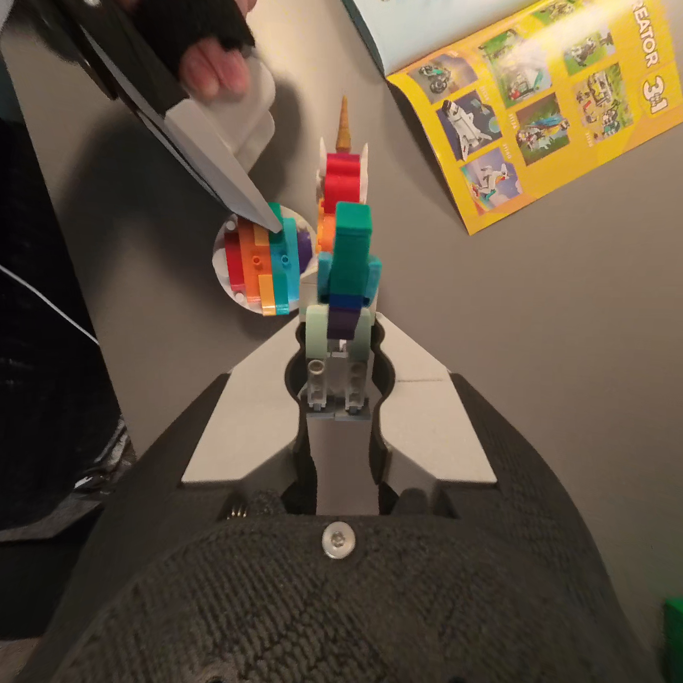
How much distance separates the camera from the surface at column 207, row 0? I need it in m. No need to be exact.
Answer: 0.11 m
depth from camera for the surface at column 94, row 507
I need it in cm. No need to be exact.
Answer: 43 cm
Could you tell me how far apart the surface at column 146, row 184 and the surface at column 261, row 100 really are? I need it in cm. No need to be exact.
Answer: 11 cm
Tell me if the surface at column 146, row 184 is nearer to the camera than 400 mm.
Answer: Yep
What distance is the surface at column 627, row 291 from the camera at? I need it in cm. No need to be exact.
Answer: 19 cm
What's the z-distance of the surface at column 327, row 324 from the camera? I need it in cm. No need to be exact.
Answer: 11 cm
